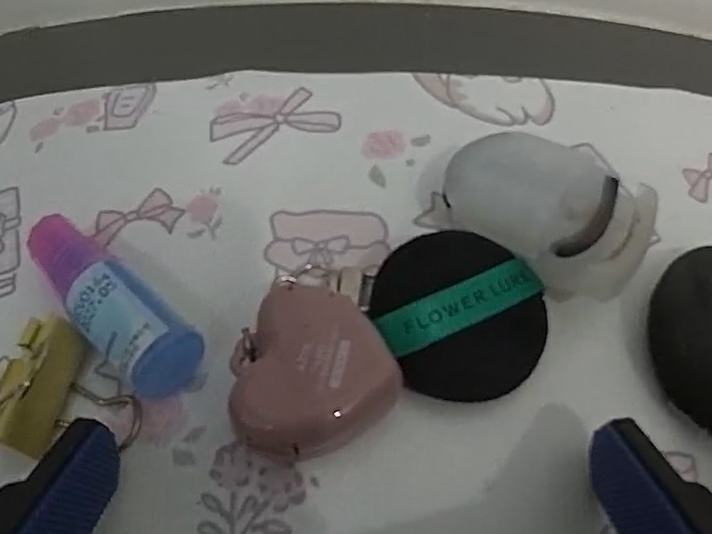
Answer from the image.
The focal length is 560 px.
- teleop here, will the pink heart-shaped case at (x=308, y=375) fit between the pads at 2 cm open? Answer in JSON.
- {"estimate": false}
